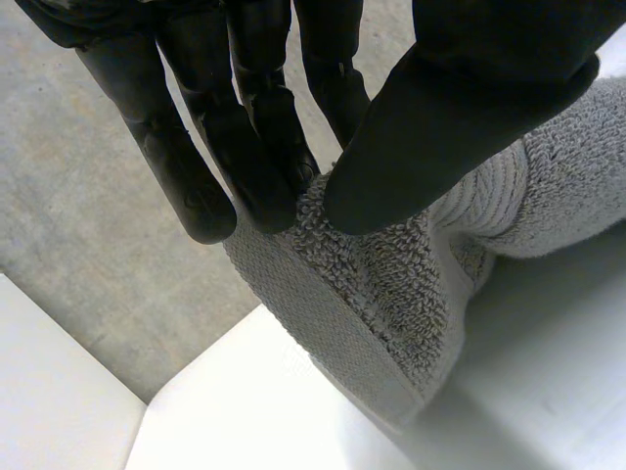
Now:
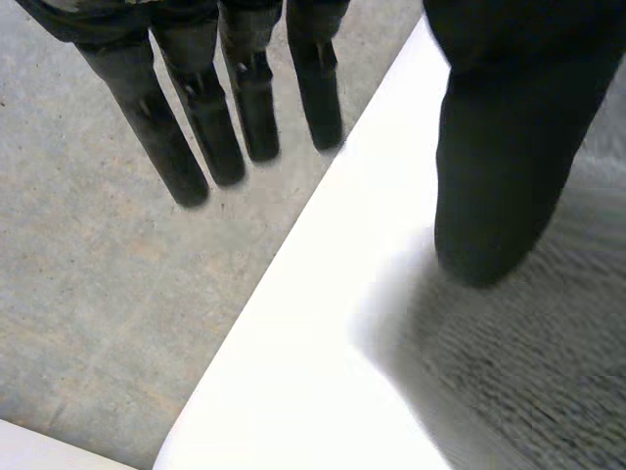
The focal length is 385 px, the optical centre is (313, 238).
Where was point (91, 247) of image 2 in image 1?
[162, 230]
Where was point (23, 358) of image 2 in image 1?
[91, 293]
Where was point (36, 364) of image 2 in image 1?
[97, 300]
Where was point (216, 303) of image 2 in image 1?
[235, 298]
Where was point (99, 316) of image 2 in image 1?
[150, 281]
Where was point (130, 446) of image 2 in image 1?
[139, 380]
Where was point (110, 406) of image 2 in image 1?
[135, 347]
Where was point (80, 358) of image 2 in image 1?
[127, 306]
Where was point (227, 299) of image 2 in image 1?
[244, 298]
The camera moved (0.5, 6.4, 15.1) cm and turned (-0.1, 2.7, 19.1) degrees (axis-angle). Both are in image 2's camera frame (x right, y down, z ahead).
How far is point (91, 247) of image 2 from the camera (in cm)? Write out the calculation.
In image 1: (162, 230)
Lens distortion: small
Corrected for the turn = (162, 230) rotated by (0.1, -2.7, -19.1) degrees = (147, 283)
Parallax in x = 147 − 91 = 56 px
Pixels from centre = 147 − 313 = -166 px
Depth = (focal length × move right − pixels from centre × move ahead) / parallax = (385 × 0.5 − (-166) × 15.1) / 56 = (192.5 − (-2506.6)) / 56 = 2699.1 / 56 = 48.2 cm
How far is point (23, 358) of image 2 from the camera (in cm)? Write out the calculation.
In image 1: (91, 293)
Lens distortion: small
Corrected for the turn = (91, 293) rotated by (0.1, -2.7, -19.1) degrees = (98, 368)
Parallax in x = 98 − 23 = 75 px
Pixels from centre = 98 − 313 = -215 px
Depth = (focal length × move right − pixels from centre × move ahead) / parallax = (385 × 0.5 − (-215) × 15.1) / 75 = (192.5 − (-3246.5)) / 75 = 3439 / 75 = 45.9 cm
